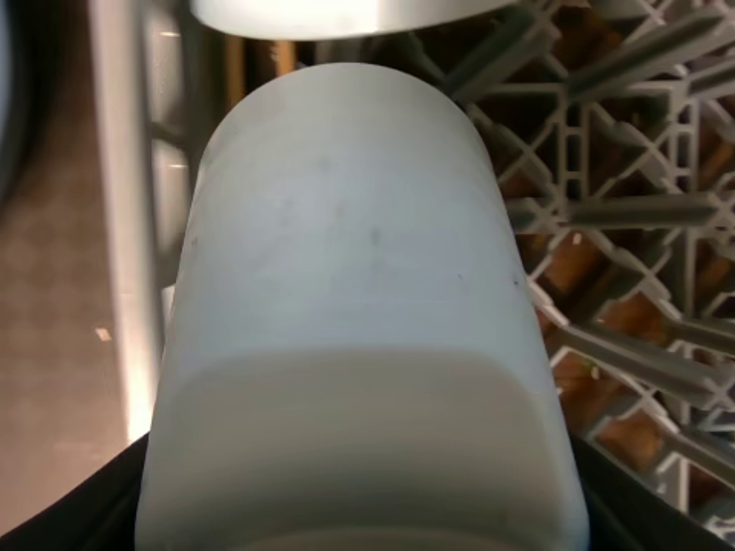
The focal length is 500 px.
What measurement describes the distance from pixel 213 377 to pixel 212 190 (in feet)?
0.129

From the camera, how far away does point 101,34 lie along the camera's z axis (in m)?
0.113

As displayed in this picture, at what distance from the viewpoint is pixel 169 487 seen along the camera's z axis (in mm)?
62

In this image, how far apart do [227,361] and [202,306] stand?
1.2 centimetres

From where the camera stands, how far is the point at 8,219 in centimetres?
20.3

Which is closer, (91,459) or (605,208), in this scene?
(605,208)

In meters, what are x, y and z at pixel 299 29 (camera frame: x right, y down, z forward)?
(-0.016, -0.057, 0.115)

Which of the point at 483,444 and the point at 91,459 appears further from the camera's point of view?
the point at 91,459

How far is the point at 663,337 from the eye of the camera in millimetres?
230

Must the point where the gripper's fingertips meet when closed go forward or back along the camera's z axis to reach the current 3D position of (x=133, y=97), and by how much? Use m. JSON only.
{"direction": "forward", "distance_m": 0.021}

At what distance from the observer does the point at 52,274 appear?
207mm

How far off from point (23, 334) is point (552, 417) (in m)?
0.223

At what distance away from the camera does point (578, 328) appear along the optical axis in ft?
0.714

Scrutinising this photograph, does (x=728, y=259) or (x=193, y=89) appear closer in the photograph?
(x=193, y=89)

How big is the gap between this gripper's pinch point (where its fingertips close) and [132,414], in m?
0.061

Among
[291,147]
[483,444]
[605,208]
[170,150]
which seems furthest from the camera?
[605,208]

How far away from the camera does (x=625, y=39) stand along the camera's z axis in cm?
21.6

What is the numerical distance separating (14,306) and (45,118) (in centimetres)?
8.2

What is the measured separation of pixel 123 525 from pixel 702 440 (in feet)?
0.792

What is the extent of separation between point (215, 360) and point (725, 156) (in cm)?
24.4

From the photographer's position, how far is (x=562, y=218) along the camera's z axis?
21.6 centimetres

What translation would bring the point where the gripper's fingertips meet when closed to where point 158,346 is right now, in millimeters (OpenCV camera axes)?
(-48, -16, 28)

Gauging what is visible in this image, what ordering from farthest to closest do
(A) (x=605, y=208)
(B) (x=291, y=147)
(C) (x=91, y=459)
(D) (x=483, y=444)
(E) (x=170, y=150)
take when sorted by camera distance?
(C) (x=91, y=459) > (A) (x=605, y=208) > (E) (x=170, y=150) > (B) (x=291, y=147) > (D) (x=483, y=444)

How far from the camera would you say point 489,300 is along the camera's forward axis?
0.246ft

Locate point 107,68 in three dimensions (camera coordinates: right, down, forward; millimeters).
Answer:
(-62, -49, 114)

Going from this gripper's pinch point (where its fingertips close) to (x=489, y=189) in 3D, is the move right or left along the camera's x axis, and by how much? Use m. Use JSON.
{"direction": "right", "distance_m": 0.028}

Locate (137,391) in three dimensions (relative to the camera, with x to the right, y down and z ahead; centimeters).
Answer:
(-5.8, 2.9, 12.1)
